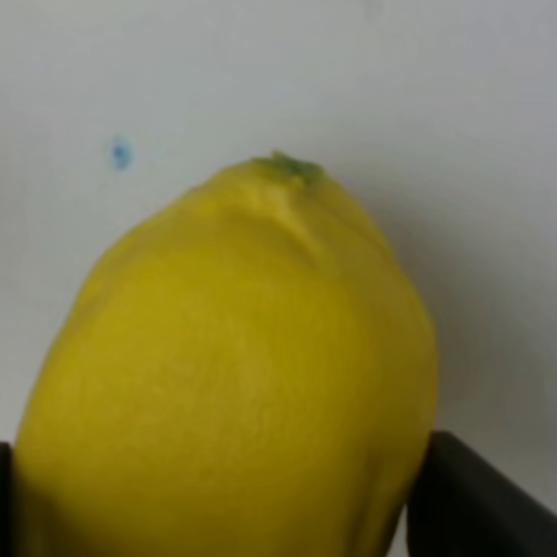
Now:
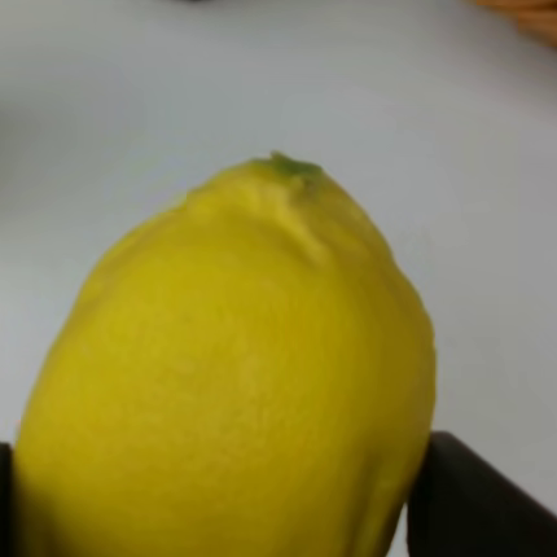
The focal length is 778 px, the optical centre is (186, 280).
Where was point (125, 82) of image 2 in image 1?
out of view
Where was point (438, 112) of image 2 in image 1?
out of view
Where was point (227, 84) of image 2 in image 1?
out of view
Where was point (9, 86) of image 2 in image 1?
out of view
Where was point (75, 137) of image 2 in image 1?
out of view
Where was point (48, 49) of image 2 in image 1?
out of view
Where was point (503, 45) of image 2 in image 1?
out of view
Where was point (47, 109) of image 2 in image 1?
out of view
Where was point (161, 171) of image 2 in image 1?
out of view
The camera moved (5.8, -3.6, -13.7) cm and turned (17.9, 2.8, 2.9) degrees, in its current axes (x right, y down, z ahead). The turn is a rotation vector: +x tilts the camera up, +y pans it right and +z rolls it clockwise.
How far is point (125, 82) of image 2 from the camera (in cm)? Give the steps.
In image 1: out of view, so can't triangulate
Depth ≈ 33.6 cm
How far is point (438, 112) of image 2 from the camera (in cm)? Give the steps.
In image 1: out of view, so can't triangulate
Depth ≈ 30.9 cm
